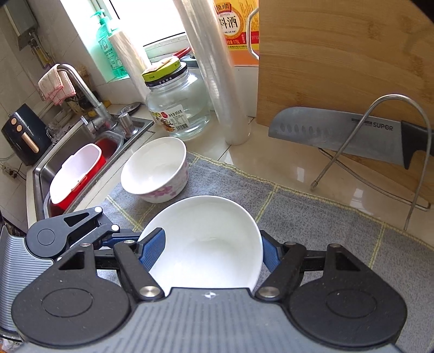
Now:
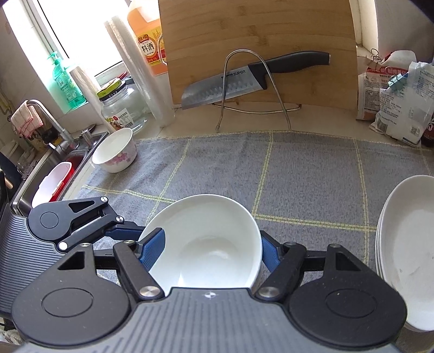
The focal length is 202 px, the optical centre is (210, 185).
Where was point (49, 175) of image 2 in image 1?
[76, 154]
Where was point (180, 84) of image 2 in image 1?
[276, 97]
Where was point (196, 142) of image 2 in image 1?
[281, 203]
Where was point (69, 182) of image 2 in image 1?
[94, 180]
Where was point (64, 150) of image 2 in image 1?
[97, 128]
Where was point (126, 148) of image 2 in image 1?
[172, 181]
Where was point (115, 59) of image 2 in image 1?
[176, 29]
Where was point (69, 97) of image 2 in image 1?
[113, 64]
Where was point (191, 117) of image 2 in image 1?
[274, 143]
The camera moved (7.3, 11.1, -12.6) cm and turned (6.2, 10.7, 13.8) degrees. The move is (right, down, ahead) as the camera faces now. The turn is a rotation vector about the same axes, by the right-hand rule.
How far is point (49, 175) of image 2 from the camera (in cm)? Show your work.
In image 1: (76, 154)
Lens distortion: too large to triangulate
Depth ≈ 57.7 cm
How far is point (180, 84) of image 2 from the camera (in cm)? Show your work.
In image 1: (276, 97)
Lens distortion: too large to triangulate
Depth ≈ 36.9 cm
